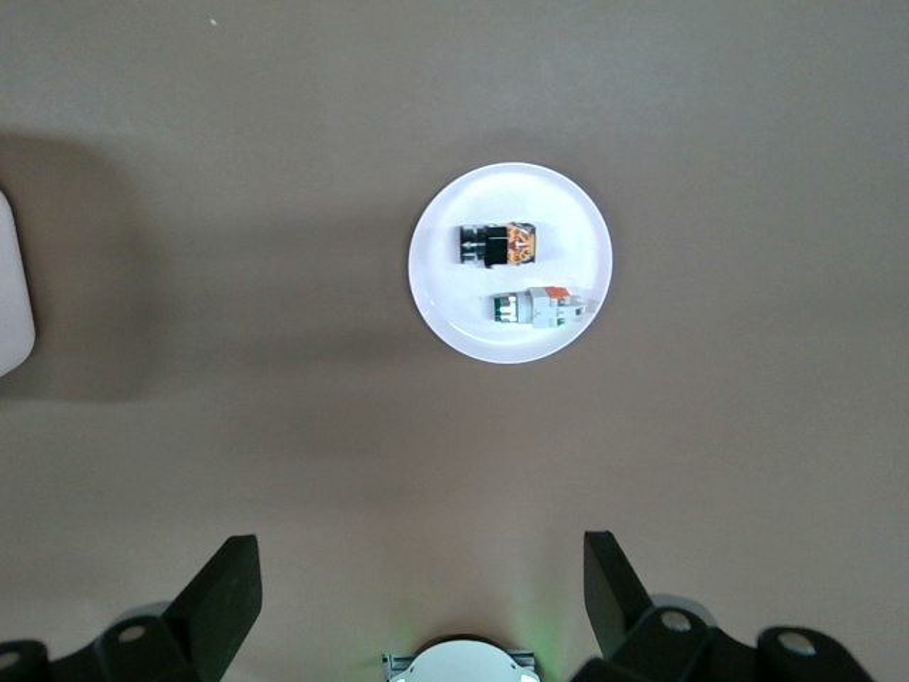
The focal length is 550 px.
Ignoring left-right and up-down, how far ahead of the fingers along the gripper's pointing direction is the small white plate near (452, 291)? around 0.368 m
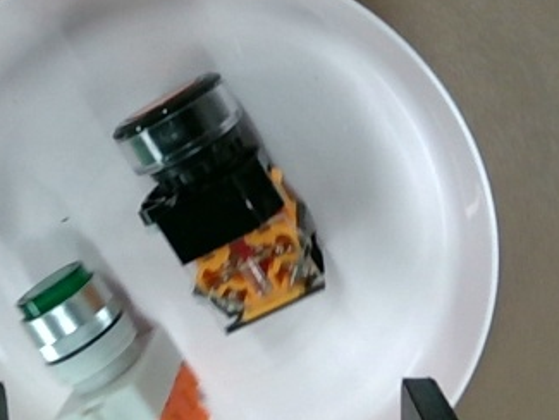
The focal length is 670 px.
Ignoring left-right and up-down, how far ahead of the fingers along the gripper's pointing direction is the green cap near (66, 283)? around 0.036 m
